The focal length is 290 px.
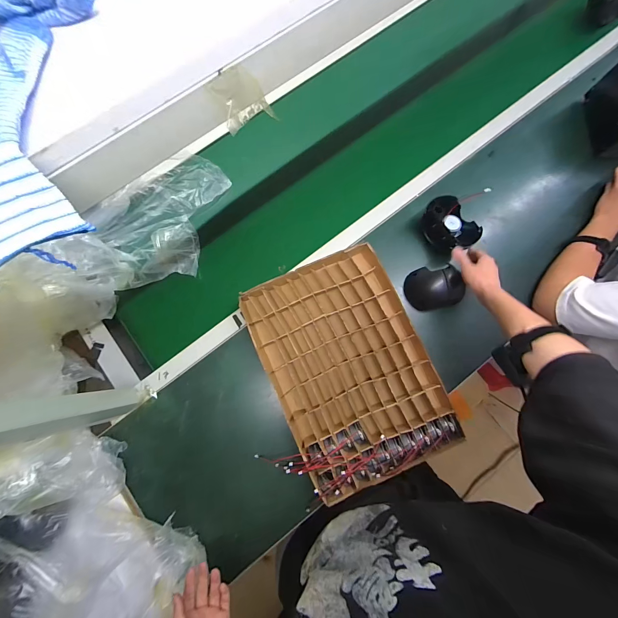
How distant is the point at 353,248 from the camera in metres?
0.650

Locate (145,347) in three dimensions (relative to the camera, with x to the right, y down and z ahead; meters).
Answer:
(-0.412, 0.098, 0.736)

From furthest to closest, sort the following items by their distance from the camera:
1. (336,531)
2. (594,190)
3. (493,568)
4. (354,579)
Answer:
(594,190) > (336,531) > (354,579) > (493,568)

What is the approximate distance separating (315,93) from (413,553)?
3.448 ft

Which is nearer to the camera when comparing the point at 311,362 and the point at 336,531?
the point at 336,531

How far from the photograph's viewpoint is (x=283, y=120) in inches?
34.10

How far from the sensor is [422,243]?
27.59 inches

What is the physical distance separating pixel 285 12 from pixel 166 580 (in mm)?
851

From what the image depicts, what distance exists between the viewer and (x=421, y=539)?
0.313m

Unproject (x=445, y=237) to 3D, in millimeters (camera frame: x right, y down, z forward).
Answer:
(310, -162, 662)

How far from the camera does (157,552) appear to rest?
0.571 meters

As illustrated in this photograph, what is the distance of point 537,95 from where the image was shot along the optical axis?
77.9 cm

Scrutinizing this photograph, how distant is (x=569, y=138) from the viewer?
2.519 ft

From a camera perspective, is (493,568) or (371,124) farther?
(371,124)

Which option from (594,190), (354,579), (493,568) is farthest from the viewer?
(594,190)

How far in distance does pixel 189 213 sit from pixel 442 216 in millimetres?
603

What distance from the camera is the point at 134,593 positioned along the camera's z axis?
565 millimetres

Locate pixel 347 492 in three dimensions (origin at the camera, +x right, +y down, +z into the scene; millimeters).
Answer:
(74, 354, 564)

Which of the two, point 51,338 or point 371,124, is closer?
point 51,338

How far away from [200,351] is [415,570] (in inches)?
21.83

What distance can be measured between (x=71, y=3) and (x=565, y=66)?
119.1 cm

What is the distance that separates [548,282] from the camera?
66.3 cm

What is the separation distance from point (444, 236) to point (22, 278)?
2.926 ft
